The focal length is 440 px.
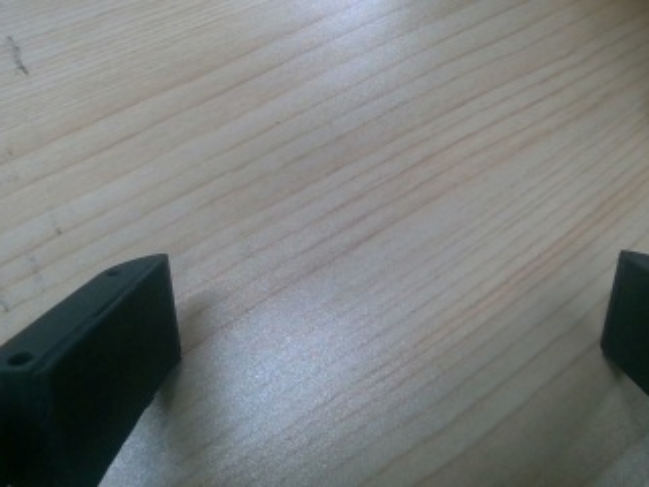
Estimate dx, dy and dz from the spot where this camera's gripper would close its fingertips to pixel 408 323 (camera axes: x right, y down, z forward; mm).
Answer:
(5, 11, -13)

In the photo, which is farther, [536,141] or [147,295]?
[536,141]

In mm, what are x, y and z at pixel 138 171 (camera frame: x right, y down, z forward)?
(-50, -20, 122)

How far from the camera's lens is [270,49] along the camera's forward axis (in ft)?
0.460

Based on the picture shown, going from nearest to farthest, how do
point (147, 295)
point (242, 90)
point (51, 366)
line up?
point (51, 366) < point (147, 295) < point (242, 90)

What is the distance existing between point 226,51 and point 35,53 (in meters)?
0.061

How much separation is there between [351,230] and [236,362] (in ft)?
0.136

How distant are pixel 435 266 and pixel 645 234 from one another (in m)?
0.055

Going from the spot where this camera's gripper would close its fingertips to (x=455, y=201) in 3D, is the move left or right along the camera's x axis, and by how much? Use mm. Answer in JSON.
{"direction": "right", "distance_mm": 19}

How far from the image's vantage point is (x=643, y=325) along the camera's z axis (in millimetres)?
74

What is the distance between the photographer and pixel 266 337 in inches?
3.94

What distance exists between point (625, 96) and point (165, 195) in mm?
135

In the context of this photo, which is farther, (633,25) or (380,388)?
(633,25)

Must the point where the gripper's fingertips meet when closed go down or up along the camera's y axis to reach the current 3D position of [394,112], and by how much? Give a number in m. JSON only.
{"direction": "up", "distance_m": 0.045}

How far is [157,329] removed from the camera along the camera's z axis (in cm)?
8.1

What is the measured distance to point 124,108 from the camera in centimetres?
13.2

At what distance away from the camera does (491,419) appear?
90 millimetres

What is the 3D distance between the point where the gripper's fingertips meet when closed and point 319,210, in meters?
0.023

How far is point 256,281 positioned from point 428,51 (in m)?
0.090

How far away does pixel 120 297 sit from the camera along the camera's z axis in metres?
0.071

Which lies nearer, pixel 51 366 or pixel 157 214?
pixel 51 366

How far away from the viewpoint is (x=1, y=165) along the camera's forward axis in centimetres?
12.5

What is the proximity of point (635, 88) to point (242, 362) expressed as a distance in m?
0.136

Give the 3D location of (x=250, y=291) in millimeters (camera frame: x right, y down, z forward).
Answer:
(-17, 11, 105)

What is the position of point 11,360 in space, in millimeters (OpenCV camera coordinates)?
(-40, 15, 57)

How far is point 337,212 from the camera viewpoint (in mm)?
113

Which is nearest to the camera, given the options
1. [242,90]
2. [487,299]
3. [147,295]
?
[147,295]
